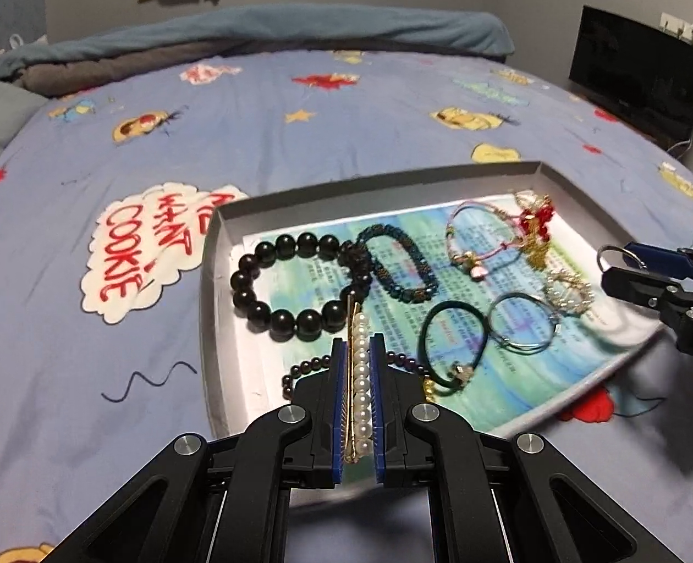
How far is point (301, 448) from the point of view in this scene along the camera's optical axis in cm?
7.1

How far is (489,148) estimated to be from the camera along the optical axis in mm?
366

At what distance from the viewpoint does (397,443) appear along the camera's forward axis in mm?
71

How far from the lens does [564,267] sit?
22.4 centimetres

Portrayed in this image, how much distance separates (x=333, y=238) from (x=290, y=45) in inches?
34.83

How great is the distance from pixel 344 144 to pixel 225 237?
199 mm

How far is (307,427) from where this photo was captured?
0.077 meters

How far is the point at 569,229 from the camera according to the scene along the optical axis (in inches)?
9.96

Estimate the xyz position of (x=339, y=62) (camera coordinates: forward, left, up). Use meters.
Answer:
(0.688, 0.021, 0.520)

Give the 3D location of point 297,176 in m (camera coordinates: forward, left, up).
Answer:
(0.301, 0.046, 0.096)

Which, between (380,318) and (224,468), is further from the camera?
(380,318)

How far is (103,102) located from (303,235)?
0.649m

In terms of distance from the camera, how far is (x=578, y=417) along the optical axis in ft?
0.464

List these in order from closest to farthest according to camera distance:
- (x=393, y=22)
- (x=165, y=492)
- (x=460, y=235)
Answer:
(x=165, y=492)
(x=460, y=235)
(x=393, y=22)

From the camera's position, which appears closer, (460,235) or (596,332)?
(596,332)

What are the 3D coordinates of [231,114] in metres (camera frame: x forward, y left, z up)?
(0.424, 0.168, 0.236)

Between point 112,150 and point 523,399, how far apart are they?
508mm

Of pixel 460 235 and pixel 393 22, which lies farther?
pixel 393 22

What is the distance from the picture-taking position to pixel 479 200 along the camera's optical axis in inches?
10.88

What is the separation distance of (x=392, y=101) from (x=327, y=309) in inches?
16.72

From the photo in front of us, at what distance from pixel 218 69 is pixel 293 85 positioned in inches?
10.51

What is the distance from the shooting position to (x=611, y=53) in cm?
90.0

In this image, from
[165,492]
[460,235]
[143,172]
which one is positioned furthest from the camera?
[143,172]
